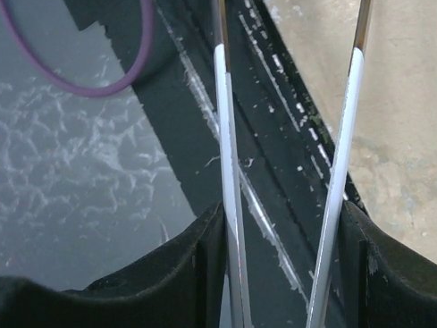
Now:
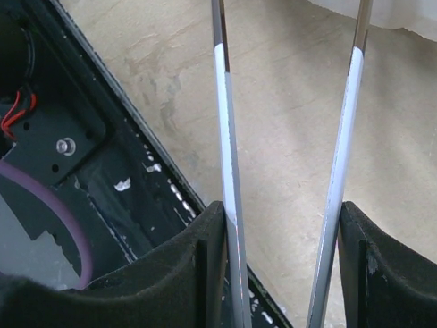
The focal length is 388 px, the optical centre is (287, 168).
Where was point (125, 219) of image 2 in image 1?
[185, 20]
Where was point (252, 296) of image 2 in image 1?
[303, 111]
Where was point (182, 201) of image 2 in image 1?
[250, 8]
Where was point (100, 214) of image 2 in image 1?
[160, 10]
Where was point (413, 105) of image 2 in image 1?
out of view
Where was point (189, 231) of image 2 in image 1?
on the gripper
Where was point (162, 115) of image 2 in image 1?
out of view
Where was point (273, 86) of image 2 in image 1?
out of view
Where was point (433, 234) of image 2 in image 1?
out of view
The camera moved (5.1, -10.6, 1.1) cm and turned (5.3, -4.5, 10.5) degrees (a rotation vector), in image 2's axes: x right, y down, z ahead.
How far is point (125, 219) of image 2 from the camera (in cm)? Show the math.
Same point in image 1: (185, 20)
Lens distortion: small
Without the rotation = (185, 20) rotated by (-5.3, 4.5, -10.5) degrees = (198, 79)
Disparity in y = 79 − 219 = -140 px
Pixels from centre = 79 − 168 = -89 px
Depth = (focal length × move down − pixels from centre × move ahead) / disparity = (388 × (-10.6) − (-89) × 1.1) / (-140) = (-4112.8 − (-97.9)) / (-140) = -4014.9 / (-140) = 28.7 cm
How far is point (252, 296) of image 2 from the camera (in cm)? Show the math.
Same point in image 1: (303, 111)
Lens distortion: small
Without the rotation = (303, 111) rotated by (-5.3, 4.5, -10.5) degrees = (326, 142)
Disparity in y = 142 − 296 = -154 px
Pixels from centre = 142 − 168 = -26 px
Depth = (focal length × move down − pixels from centre × move ahead) / disparity = (388 × (-10.6) − (-26) × 1.1) / (-154) = (-4112.8 − (-28.6)) / (-154) = -4084.2 / (-154) = 26.5 cm
